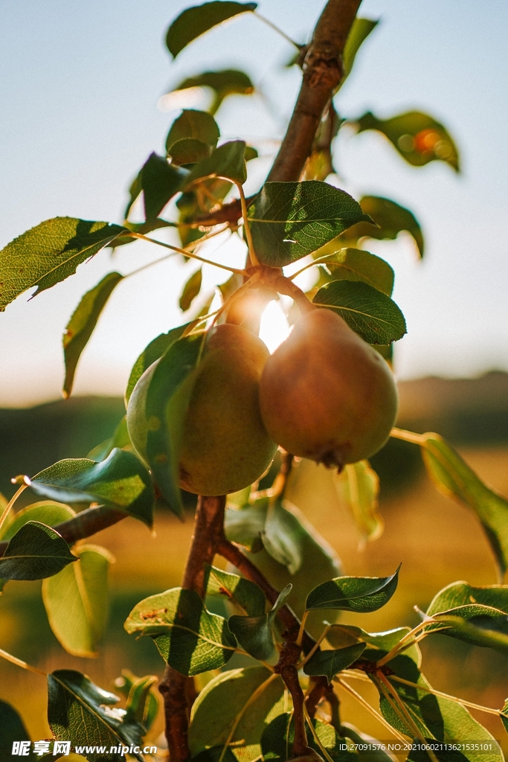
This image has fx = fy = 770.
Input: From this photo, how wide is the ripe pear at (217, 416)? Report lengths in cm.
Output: 6.1 centimetres
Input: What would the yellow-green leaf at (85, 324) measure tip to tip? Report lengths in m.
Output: 0.071 metres
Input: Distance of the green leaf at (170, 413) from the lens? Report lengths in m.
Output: 0.297 metres
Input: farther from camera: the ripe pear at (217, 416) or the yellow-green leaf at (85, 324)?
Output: the yellow-green leaf
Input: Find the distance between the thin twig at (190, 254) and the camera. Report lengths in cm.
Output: 38.7 centimetres
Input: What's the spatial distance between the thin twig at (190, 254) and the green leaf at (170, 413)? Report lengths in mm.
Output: 118 millimetres
